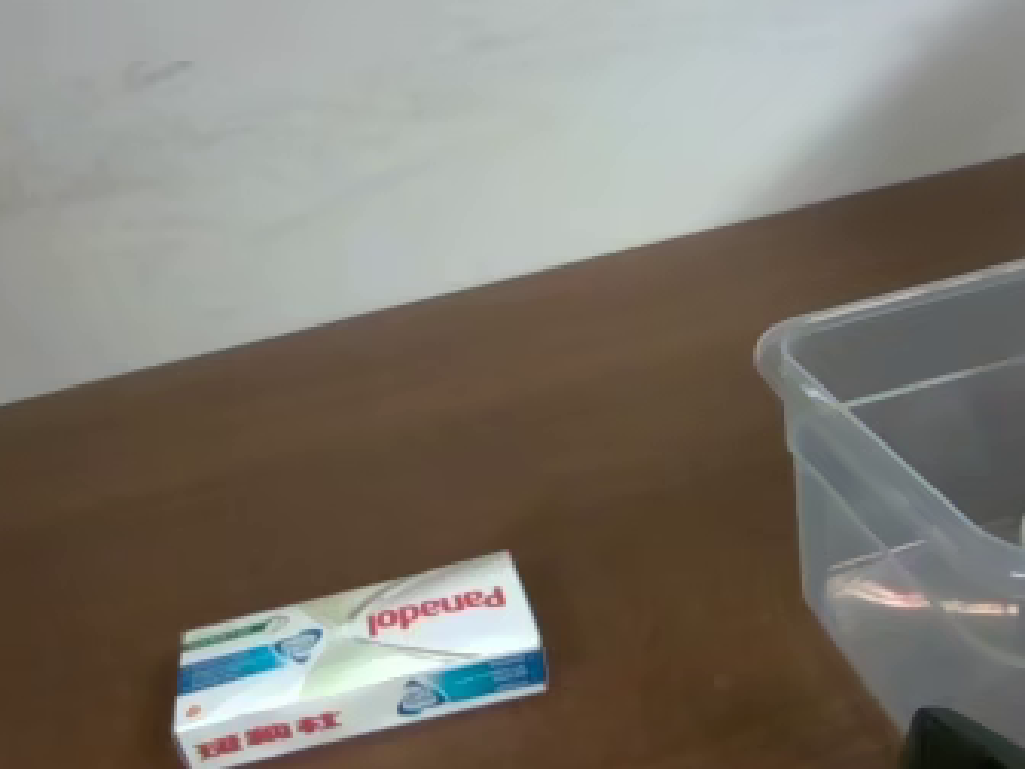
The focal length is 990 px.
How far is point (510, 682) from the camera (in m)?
0.325
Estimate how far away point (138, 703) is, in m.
0.370
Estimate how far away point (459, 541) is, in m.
0.415
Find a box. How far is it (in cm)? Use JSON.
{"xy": [398, 654], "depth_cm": 32.6}
